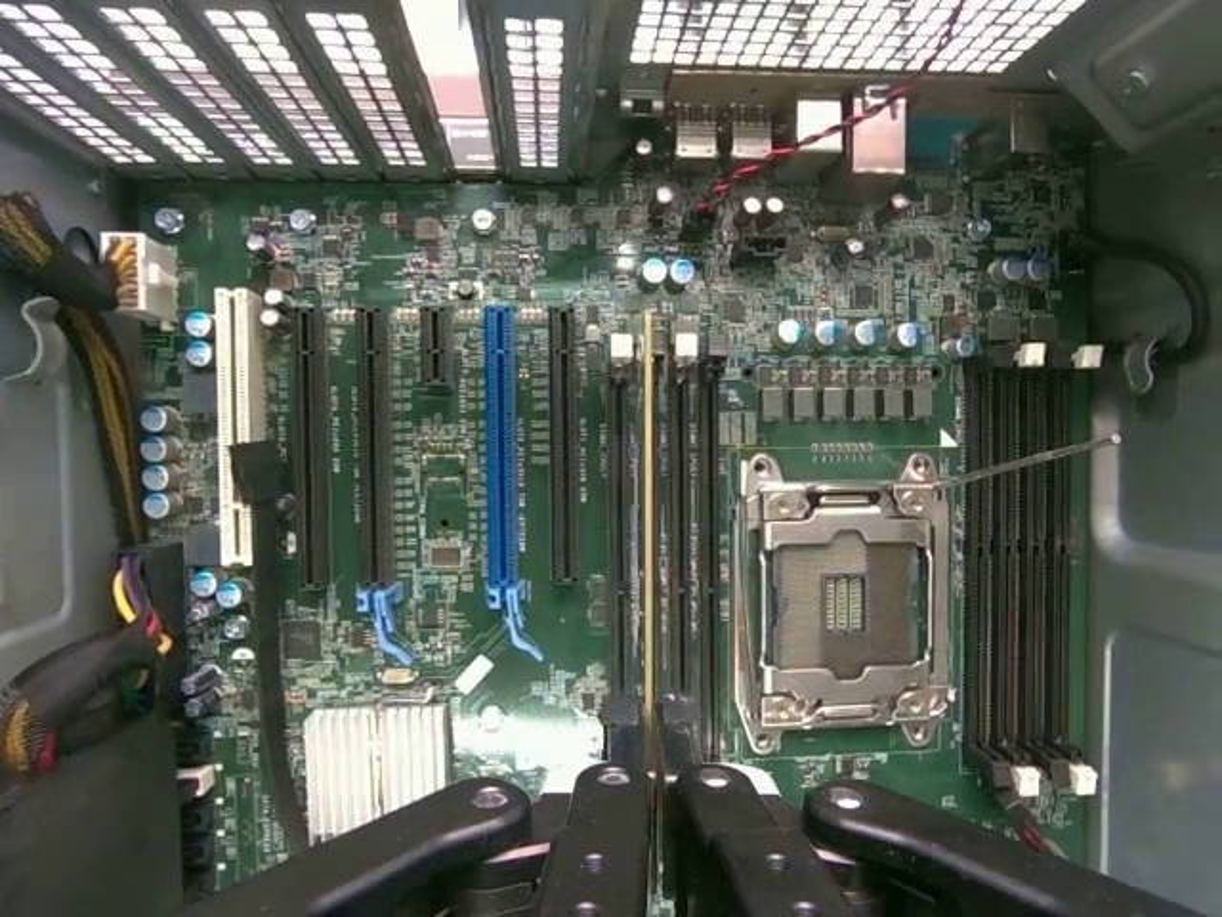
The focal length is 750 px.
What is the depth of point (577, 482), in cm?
25.0
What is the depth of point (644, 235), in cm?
25.2
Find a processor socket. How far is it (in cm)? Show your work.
Position in the image: (841, 602)
Endpoints: (839, 483), (842, 727)
Size in pixels = √((842 - 839)² + (727 - 483)²) = 244 px
Actual size ≈ 8.4 cm
Distance = focal length · actual size / size in pixels = 750 · 8.4 / 244 = 25.8 cm
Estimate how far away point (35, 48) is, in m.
0.16
